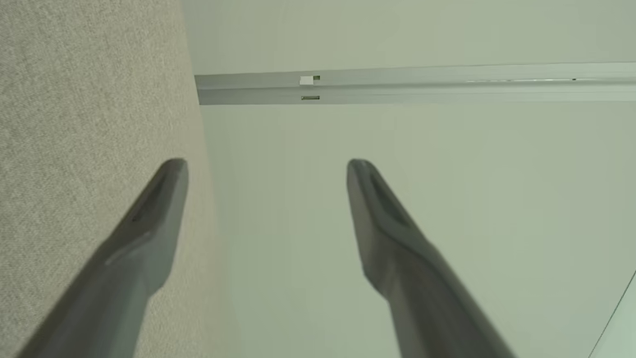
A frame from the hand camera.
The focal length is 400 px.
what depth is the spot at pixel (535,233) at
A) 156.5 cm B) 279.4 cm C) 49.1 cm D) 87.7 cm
D
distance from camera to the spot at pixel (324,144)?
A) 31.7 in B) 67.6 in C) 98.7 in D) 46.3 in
A
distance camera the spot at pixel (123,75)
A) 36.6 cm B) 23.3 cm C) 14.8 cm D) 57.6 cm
B
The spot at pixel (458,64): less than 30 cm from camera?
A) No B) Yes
A
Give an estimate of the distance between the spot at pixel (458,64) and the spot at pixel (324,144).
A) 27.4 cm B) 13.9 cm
A
